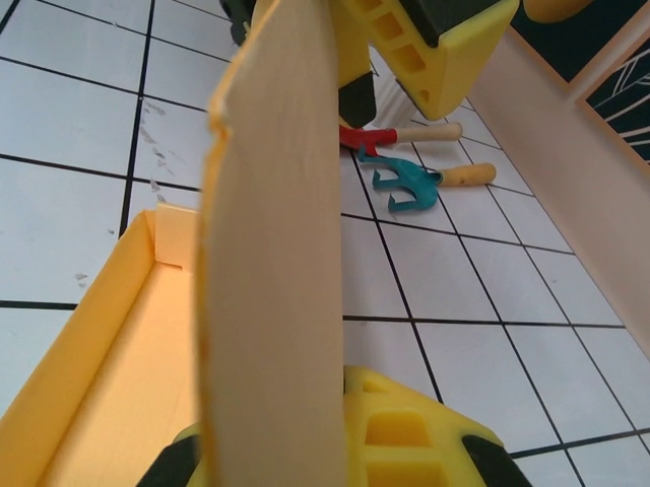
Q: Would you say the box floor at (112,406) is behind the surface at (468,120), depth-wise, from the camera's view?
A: no
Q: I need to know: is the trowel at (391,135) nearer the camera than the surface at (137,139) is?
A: no
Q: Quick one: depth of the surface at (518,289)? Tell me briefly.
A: Close to 39.1cm.
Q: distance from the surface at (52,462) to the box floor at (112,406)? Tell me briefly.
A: Looks like 2.8cm.
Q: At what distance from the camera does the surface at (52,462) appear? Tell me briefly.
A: Roughly 15.4cm.
